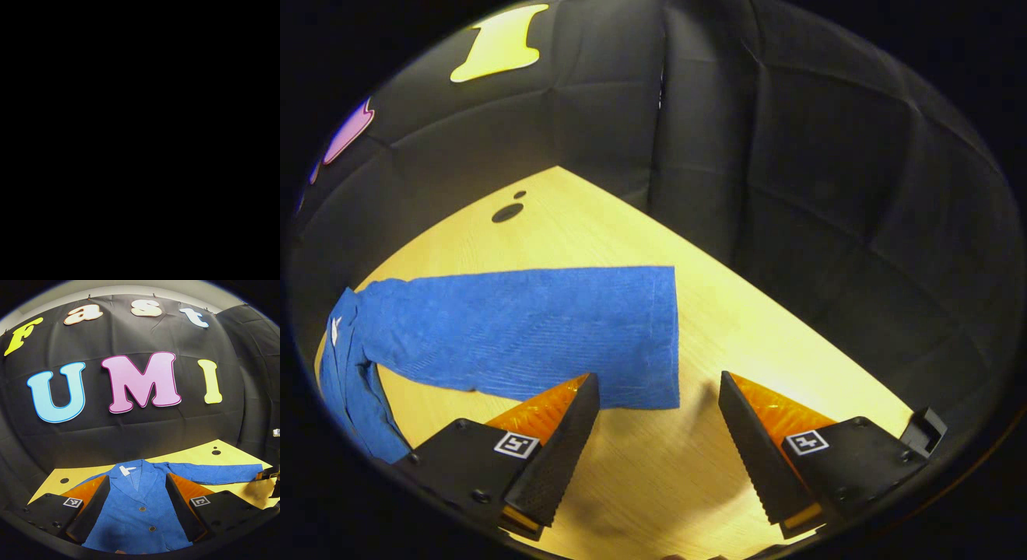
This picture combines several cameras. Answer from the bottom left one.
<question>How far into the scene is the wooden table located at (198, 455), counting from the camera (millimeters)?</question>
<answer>600 mm</answer>
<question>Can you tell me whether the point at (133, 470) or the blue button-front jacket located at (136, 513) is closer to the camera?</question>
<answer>the blue button-front jacket located at (136, 513)</answer>
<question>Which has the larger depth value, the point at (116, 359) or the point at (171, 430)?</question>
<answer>the point at (171, 430)</answer>
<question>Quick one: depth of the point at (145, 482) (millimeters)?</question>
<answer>444 mm</answer>
